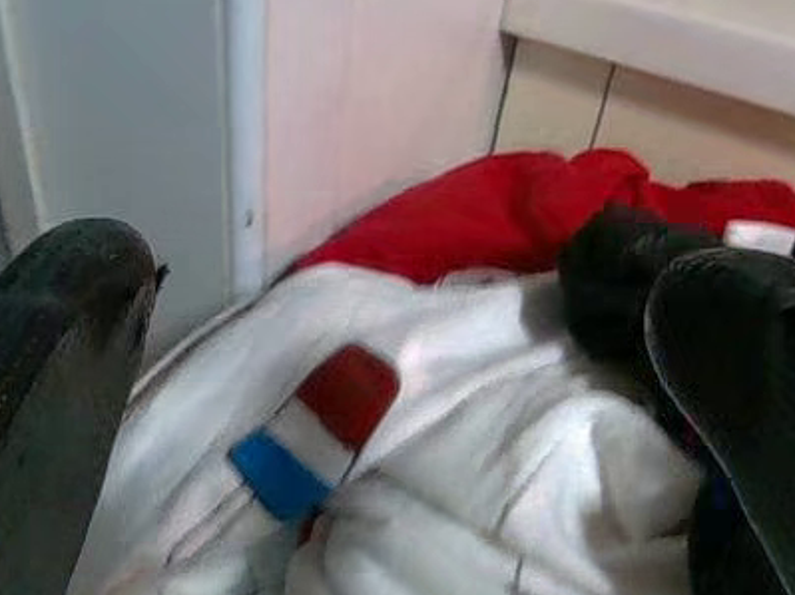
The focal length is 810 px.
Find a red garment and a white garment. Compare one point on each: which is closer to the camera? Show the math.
Red garment: at (501, 211), depth ~ 32.3 cm
White garment: at (497, 550), depth ~ 17.6 cm
Comparison: 17.6 < 32.3
Closer: white garment
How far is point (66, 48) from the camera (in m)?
0.334
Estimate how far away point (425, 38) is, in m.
0.393
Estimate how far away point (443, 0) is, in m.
0.394
